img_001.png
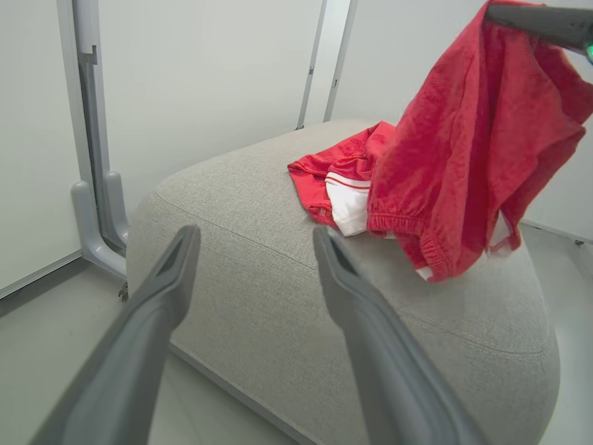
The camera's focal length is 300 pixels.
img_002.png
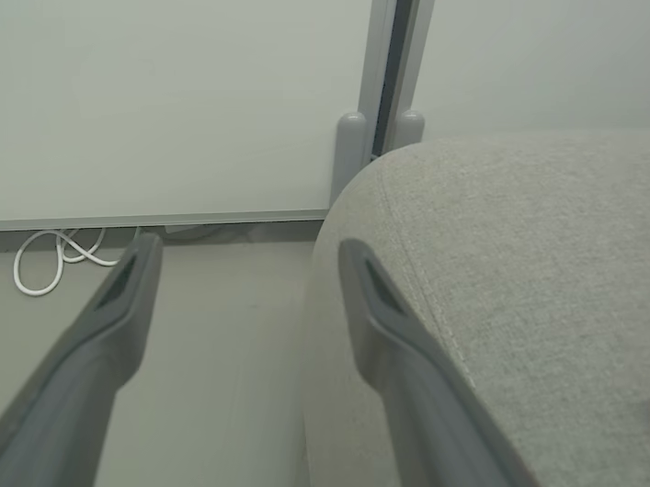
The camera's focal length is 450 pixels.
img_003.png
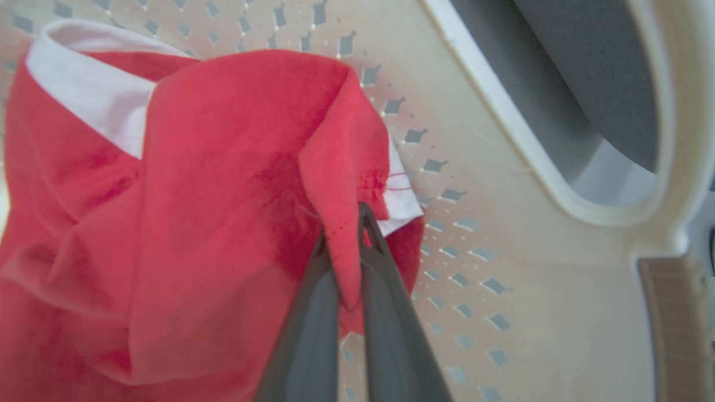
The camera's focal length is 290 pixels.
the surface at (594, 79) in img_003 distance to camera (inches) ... 8.4
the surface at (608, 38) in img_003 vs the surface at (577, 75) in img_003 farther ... surface at (577, 75) in img_003
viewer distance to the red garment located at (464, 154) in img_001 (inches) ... 10.0
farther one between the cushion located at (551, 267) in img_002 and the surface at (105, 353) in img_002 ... cushion located at (551, 267) in img_002
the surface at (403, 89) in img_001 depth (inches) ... 49.6
